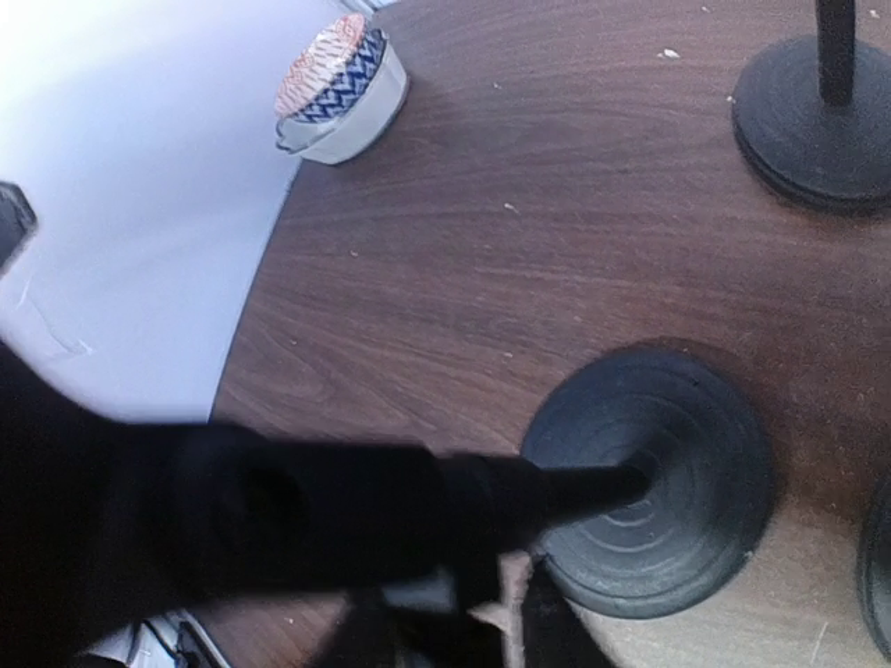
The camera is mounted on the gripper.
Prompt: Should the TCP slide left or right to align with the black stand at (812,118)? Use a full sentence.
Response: The lateral correction needed for the black stand at (812,118) is to the right.

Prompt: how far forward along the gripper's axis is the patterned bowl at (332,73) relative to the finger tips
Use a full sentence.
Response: Counting only the direction the gripper points, the patterned bowl at (332,73) is ahead of the jaw tips by 324 mm.

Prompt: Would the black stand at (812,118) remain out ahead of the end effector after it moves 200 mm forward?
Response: no

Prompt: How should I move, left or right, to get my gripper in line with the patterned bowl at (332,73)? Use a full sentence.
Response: With respect to the fingers, the patterned bowl at (332,73) is located on the left.

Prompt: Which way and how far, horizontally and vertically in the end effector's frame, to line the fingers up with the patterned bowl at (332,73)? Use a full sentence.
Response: Move the gripper 99 mm to the left and 143 mm up.

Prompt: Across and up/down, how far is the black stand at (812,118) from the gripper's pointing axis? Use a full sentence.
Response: The gripper should go 163 mm to the right and 113 mm up.

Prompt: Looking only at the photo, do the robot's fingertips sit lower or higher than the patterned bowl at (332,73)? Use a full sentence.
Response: The robot's fingertips are lower in the photo.

